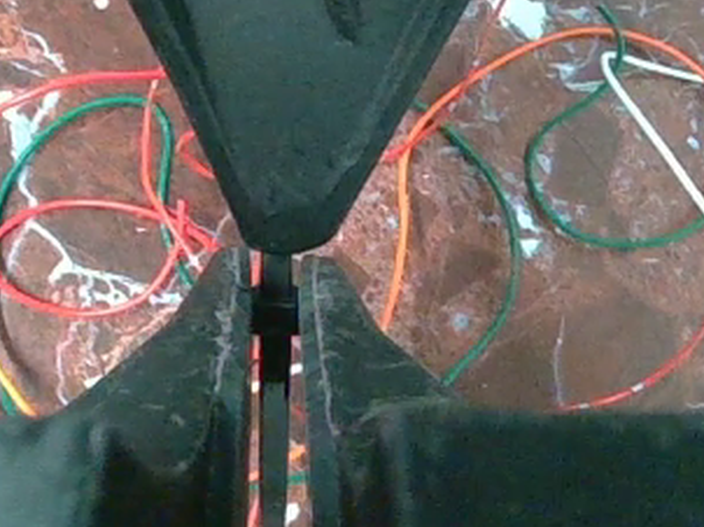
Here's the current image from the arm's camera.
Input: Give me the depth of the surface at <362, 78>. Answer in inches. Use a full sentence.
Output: From the viewpoint of this photo, the surface at <362, 78> is 4.7 inches away.
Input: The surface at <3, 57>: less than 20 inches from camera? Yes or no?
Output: Yes.
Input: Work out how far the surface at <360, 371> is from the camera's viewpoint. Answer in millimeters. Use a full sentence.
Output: The distance between the lens and the surface at <360, 371> is 94 millimeters.
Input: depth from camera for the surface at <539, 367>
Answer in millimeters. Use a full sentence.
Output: Along the camera's viewing axis, the surface at <539, 367> is 260 millimeters out.
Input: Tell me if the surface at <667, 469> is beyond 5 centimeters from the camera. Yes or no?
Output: No.
